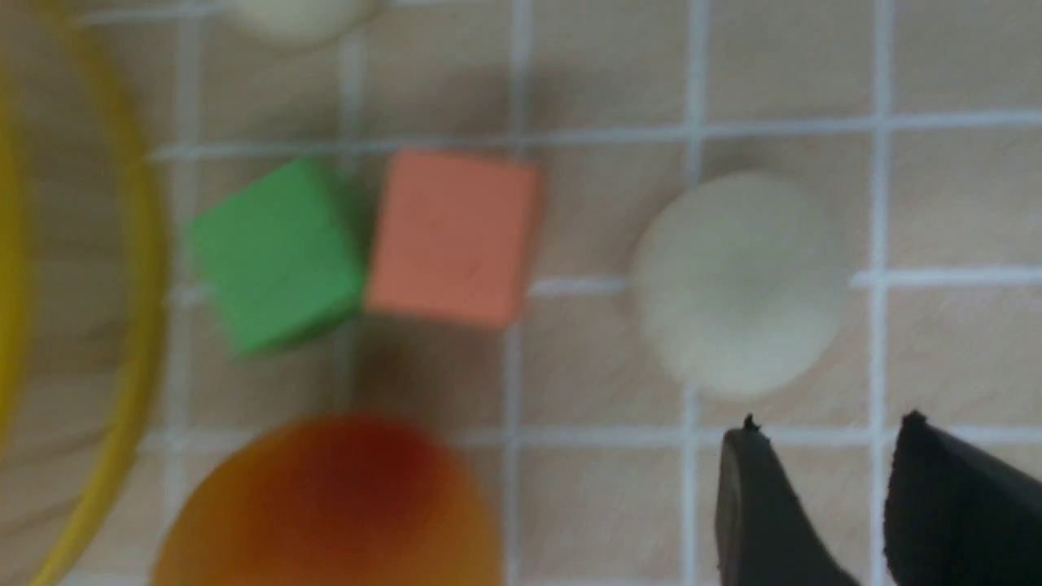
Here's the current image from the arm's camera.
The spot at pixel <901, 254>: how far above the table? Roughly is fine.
Approx. 0.00m
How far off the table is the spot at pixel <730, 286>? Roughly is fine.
Approx. 0.03m
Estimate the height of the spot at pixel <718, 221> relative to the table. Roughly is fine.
Approx. 0.03m
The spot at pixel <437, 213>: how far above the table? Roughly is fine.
Approx. 0.04m
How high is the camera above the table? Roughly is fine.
Approx. 0.21m
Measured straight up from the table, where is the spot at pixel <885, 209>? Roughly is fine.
Approx. 0.00m
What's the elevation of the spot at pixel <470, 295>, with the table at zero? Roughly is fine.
Approx. 0.04m
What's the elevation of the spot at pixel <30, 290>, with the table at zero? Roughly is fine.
Approx. 0.06m
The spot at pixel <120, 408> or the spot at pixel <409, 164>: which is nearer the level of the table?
The spot at pixel <120, 408>
